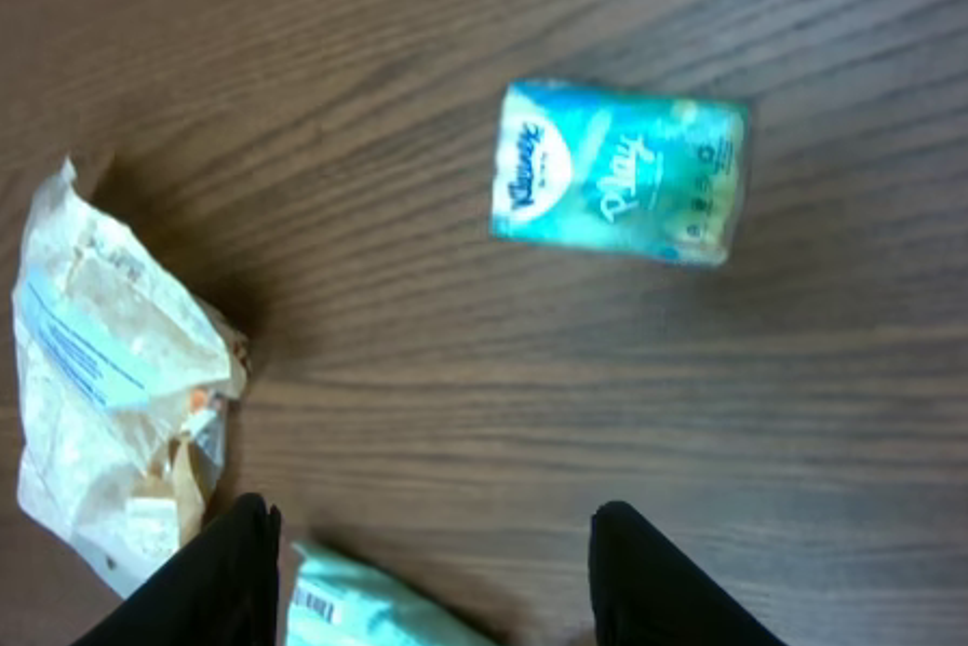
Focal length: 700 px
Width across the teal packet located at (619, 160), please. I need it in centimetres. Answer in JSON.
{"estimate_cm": 4.8}

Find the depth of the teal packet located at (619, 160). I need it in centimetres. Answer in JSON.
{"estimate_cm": 21.4}

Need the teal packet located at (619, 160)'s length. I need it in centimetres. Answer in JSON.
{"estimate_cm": 7.7}

